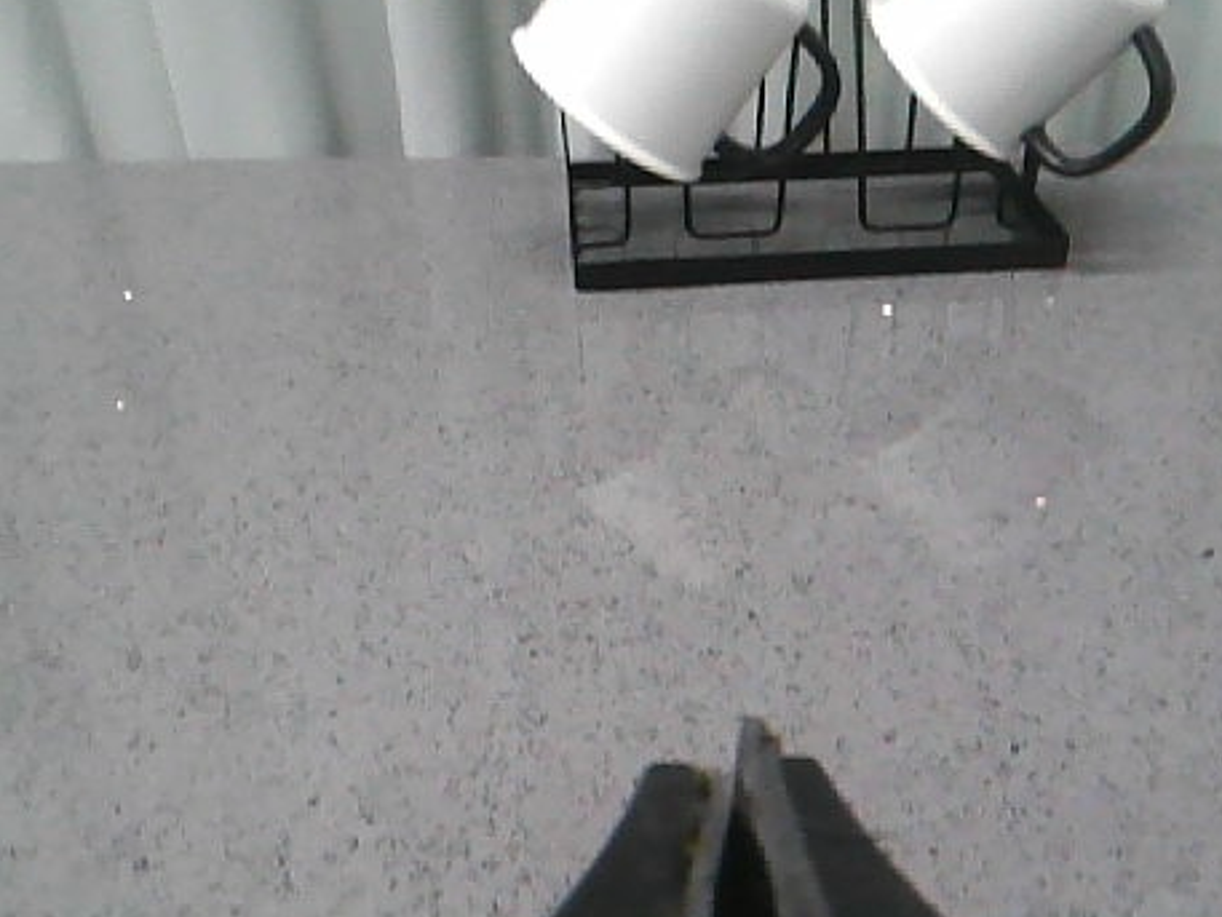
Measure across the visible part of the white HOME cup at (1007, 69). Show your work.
Physical span ≈ 10.8 cm
Opposite edges: (897, 69), (1169, 69)
Apparent span = 1169 − 897 = 272 px
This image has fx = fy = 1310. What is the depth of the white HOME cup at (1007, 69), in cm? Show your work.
Depth = focal length × physical span ÷ apparent span = 1310 × 10.8 ÷ 272 = 52.0 cm
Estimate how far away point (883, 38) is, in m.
0.535
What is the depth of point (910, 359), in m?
0.530
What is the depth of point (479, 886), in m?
0.310
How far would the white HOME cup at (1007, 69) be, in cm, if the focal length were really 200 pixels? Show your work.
Depth = focal length × physical span ÷ apparent span = 200 × 10.8 ÷ 272 = 7.9 cm
